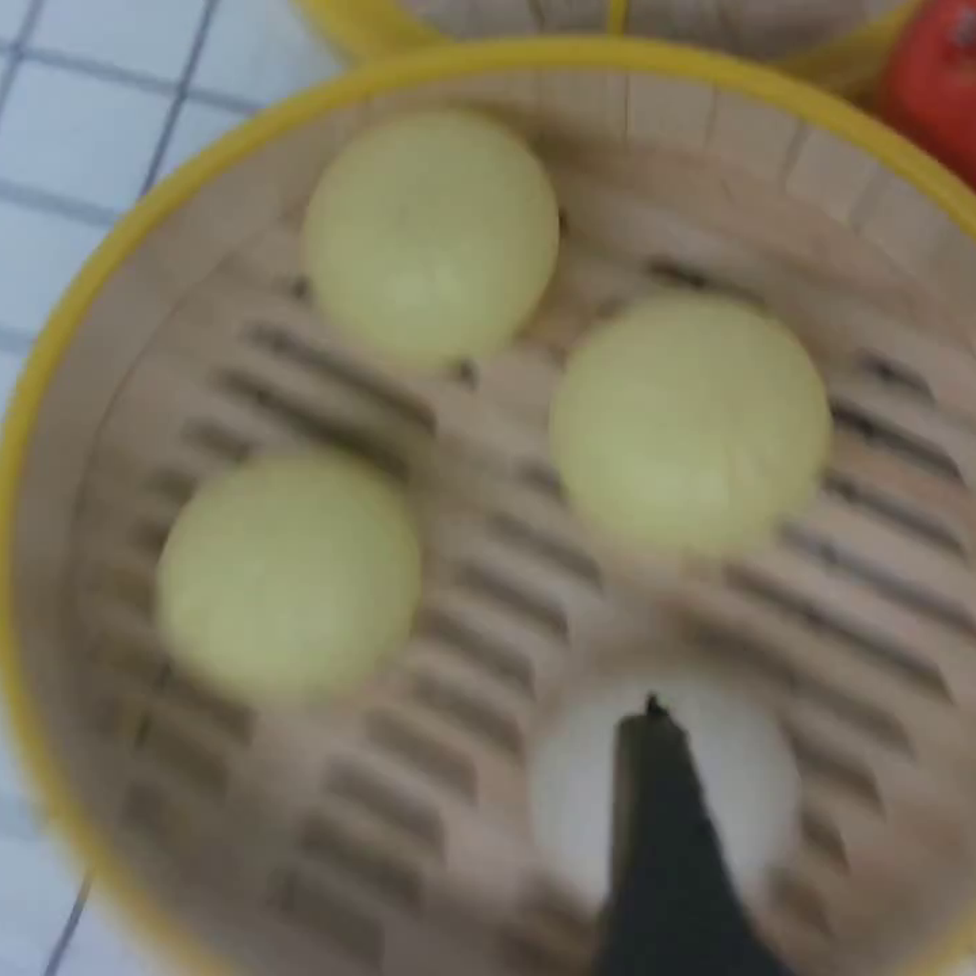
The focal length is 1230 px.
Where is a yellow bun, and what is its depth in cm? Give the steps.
Position in the image: (431, 228)
Edge pixels: (374, 352), (490, 120)
Apparent size = √((490 - 374)² + (352 - 120)²) = 259 px
True size ≈ 5.6 cm
Distance from the camera = focal length · true size / apparent size = 1230 · 5.6 / 259 = 26.6 cm
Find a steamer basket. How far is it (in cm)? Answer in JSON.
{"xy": [298, 838], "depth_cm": 27.4}
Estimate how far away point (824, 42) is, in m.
0.295
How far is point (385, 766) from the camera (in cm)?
27.9
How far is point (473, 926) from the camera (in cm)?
26.5
